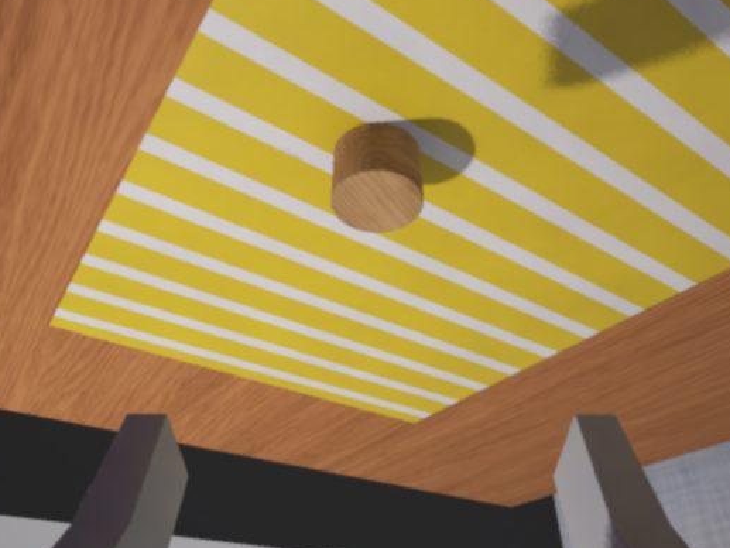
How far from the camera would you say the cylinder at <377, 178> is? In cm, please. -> 19.6 cm.
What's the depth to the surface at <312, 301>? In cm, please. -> 30.6 cm.
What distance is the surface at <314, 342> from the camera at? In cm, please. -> 34.3 cm.
